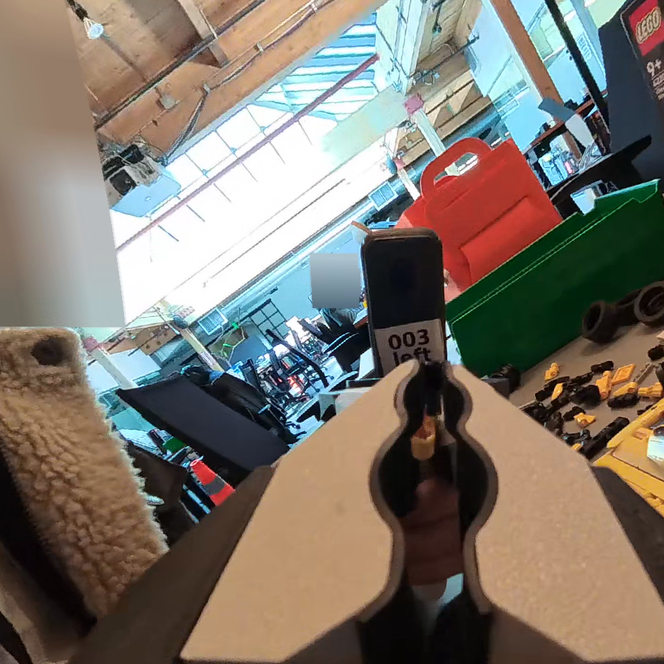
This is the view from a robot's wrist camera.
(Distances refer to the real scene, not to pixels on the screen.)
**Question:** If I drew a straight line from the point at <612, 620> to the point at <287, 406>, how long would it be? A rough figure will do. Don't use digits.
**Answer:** Five hundred one centimetres

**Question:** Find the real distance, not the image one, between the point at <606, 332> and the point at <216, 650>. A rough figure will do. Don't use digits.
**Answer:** Fifty-three centimetres

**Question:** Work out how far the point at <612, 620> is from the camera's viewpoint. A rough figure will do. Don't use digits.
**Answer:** Six centimetres

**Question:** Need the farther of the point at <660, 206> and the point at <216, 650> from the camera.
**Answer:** The point at <660, 206>

